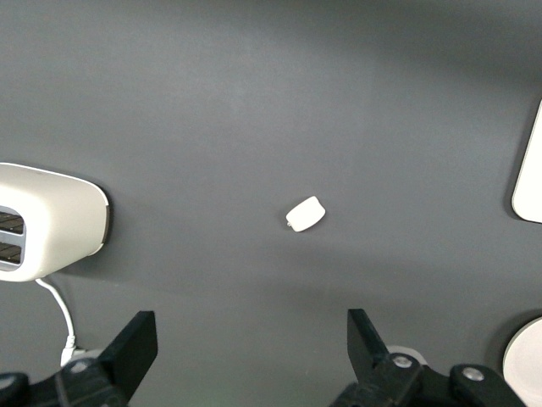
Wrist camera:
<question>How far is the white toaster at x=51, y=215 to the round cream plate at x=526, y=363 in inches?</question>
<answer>32.2 inches</answer>
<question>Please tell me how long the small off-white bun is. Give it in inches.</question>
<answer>2.6 inches</answer>
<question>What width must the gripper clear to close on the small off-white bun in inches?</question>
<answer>1.7 inches</answer>
